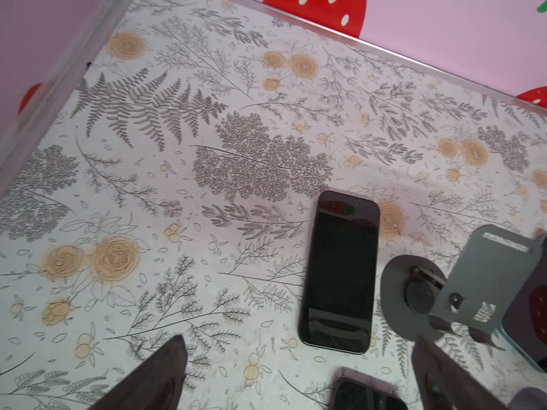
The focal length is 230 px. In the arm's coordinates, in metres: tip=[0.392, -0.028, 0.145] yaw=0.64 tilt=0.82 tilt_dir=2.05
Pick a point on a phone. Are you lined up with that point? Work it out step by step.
Phone: pixel (338, 296)
Where the gripper would land if it went straight down: (278, 320)
Gap right in the picture ≈ 0.057 m
Gap up in the picture ≈ 0.020 m
Picture right, in the arm's axes = (cos(yaw), sin(yaw)) = (cos(0.64), sin(0.64)) = (0.802, 0.597)
Picture up, in the arm's axes = (-sin(yaw), cos(yaw)) = (-0.597, 0.802)
Move = gap right × picture right + gap up × picture up = 0.057 × (0.802, 0.597) + 0.020 × (-0.597, 0.802) = (0.034, 0.050) m
New position = tip + move = (0.392, -0.028) + (0.034, 0.050) = (0.426, 0.022) m
Length of the move = √(0.034² + 0.050²) = 0.060 m
Lined up (within 0.02 m)? 0.060 ≥ 0.02, so no
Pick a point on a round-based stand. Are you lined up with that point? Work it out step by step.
Round-based stand: pixel (412, 278)
Where the gripper would land if it went straight down: (278, 320)
Gap right in the picture ≈ 0.140 m
Gap up in the picture ≈ 0.037 m
Picture right, in the arm's axes = (cos(yaw), sin(yaw)) = (cos(0.64), sin(0.64)) = (0.802, 0.597)
Picture up, in the arm's axes = (-sin(yaw), cos(yaw)) = (-0.597, 0.802)
Move = gap right × picture right + gap up × picture up = 0.140 × (0.802, 0.597) + 0.037 × (-0.597, 0.802) = (0.090, 0.113) m
New position = tip + move = (0.392, -0.028) + (0.090, 0.113) = (0.482, 0.085) m
Length of the move = √(0.090² + 0.113²) = 0.144 m
Lined up (within 0.02 m)? 0.144 ≥ 0.02, so no
